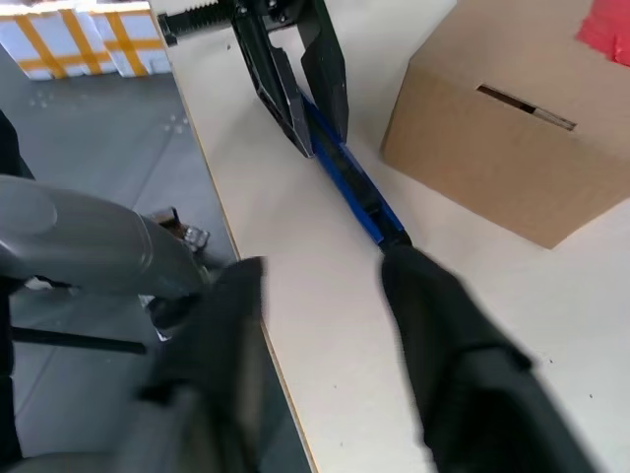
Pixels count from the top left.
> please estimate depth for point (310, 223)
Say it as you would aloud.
Twenty-two centimetres.
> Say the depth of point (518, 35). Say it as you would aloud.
Nineteen centimetres.
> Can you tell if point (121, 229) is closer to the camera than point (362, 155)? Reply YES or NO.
NO.
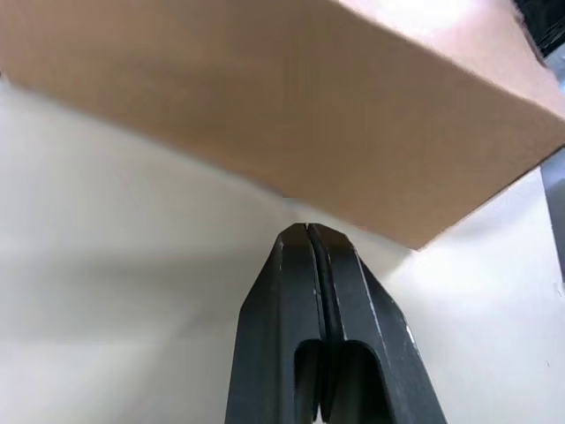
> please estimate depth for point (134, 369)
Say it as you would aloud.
Nine centimetres.
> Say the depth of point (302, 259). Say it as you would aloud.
Seven centimetres.
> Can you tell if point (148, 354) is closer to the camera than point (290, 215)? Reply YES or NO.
YES.
